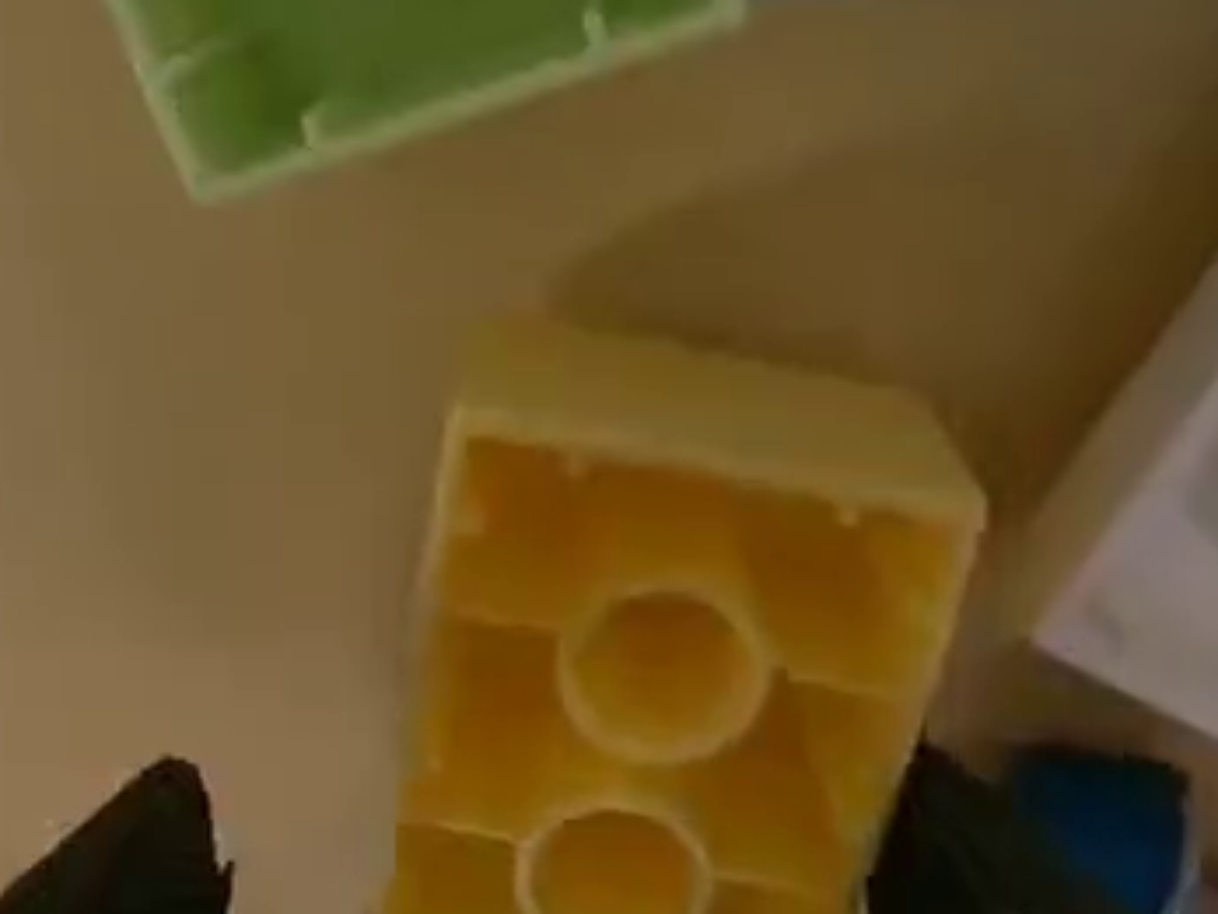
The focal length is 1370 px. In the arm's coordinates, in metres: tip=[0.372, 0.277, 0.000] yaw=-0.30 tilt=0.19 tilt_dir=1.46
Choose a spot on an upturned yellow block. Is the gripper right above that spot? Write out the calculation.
Upturned yellow block: pixel (666, 674)
Spot straight below the gripper: (544, 824)
Error right in the image ~ 0.008 m
Error up in the image ~ 0.014 m
Image right, in the arm's axes = (cos(yaw), sin(yaw)) = (cos(-0.30), sin(-0.30)) = (0.955, -0.296)
Image up, in the arm's axes = (-sin(yaw), cos(yaw)) = (0.296, 0.955)
Move = error right * image right + error up * image up = 0.008 * (0.955, -0.296) + 0.014 * (0.296, 0.955) = (0.012, 0.011) m
Goal = tip + move = (0.372, 0.277) + (0.012, 0.011) = (0.384, 0.288) m
Length of the move = sqrt(0.012**2 + 0.011**2) = 0.016 m
Lined up (within 0.02 m)? 0.016 < 0.02, so yes
